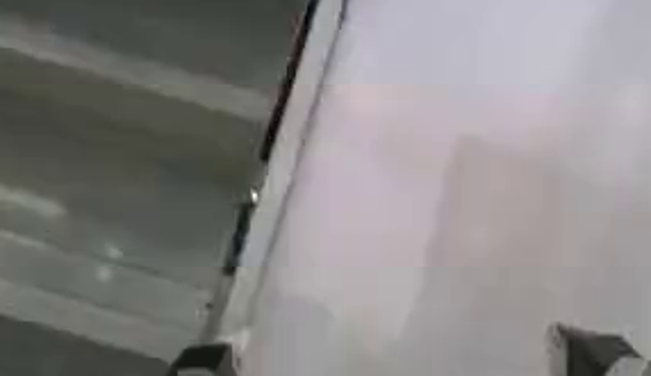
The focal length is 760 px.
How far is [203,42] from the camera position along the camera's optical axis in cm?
152.5

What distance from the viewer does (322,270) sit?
5.218 feet

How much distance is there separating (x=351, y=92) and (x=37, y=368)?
839 millimetres

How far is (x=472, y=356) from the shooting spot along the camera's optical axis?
1.590 meters

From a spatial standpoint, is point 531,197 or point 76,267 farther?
point 531,197

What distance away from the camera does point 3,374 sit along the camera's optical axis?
4.311 ft

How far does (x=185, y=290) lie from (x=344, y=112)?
54.3 cm

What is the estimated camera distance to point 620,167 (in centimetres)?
170.5

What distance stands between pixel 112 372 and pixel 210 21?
0.694 metres

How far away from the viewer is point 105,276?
1.379m

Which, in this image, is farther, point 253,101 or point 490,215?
point 490,215

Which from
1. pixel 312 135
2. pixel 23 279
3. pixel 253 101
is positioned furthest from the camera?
pixel 312 135

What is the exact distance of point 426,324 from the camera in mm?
1592

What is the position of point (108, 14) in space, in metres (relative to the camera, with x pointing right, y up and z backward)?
(-0.425, 0.341, -1.526)

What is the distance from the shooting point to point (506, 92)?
172.0 centimetres

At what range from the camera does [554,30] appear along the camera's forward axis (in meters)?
1.762

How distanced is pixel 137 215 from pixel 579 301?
956mm

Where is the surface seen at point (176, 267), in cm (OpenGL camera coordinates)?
(-26.8, -14.5, -139.9)

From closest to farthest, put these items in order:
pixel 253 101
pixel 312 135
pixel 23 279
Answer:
1. pixel 253 101
2. pixel 23 279
3. pixel 312 135

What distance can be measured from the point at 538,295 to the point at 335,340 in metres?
0.459

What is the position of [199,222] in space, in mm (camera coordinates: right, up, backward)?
(-230, -63, -1420)

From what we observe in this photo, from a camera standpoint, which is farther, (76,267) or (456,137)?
(456,137)

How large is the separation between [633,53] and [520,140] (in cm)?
37.3
